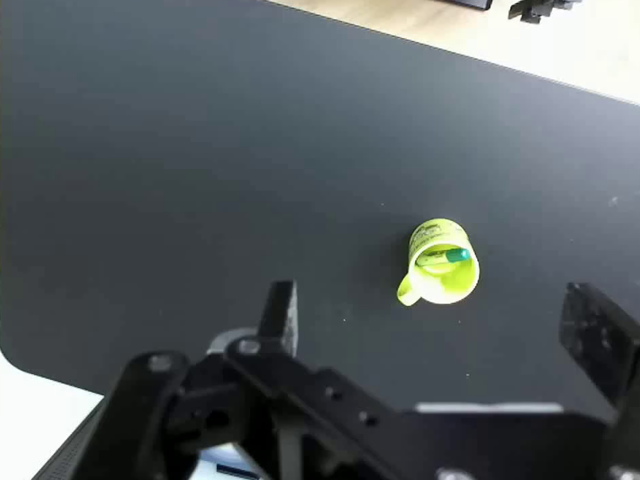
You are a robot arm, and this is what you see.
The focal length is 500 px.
Prompt: Camera-wise, pixel [421, 326] or pixel [382, 100], which is closer?
[a] pixel [382, 100]
[b] pixel [421, 326]
Response: a

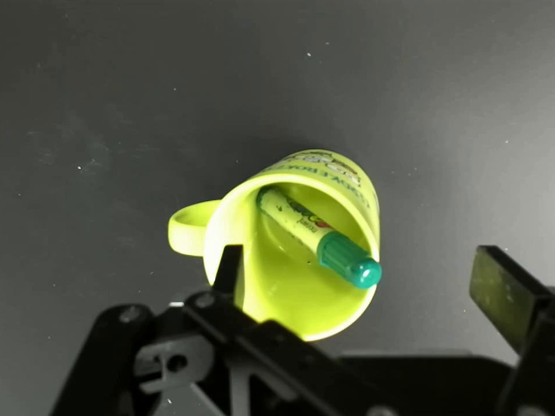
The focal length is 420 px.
Prompt: Camera-wise, pixel [496, 41] or pixel [508, 351], which is closer?
[a] pixel [508, 351]
[b] pixel [496, 41]
Response: b

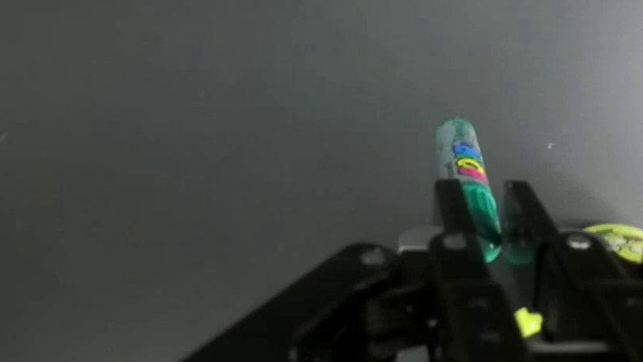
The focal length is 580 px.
Prompt: Camera-wise, pixel [259, 346] or pixel [369, 61], which is closer?
[a] pixel [369, 61]
[b] pixel [259, 346]
Response: b

